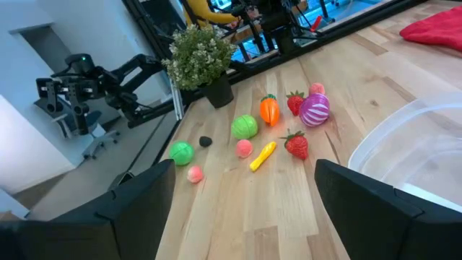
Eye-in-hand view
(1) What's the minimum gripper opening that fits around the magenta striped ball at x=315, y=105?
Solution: Roughly 2.1 in.
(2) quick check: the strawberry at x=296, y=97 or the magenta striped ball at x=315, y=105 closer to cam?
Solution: The magenta striped ball.
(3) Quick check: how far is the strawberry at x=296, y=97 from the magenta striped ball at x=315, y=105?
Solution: Roughly 3.2 in.
